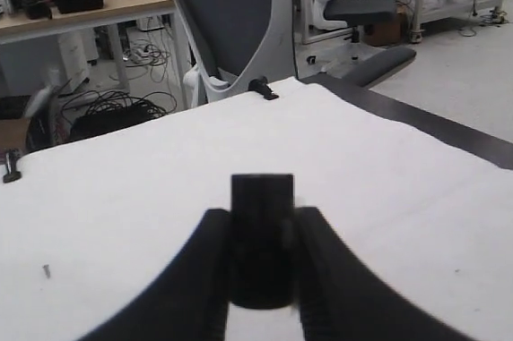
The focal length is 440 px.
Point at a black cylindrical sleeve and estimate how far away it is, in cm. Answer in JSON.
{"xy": [261, 196], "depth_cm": 11.3}
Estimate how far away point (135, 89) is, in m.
2.914
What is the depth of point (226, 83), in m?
1.195
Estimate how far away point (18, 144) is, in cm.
174.1
